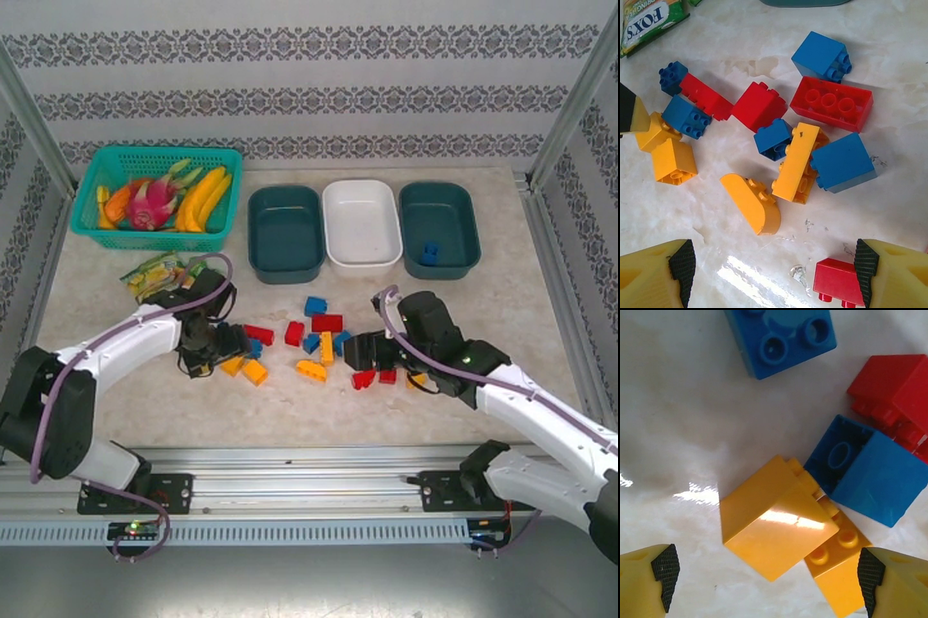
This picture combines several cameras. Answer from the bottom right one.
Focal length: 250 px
What's the extra depth of point (786, 548) beyond point (648, 580)? Tell me briefly.
by 3.5 cm

Find the depth of the yellow brick at (777, 528). Tell me briefly.
About 10.2 cm.

The yellow brick at (777, 528) to point (692, 460), how far? Tell me briefly.
Around 4.8 cm, point to point.

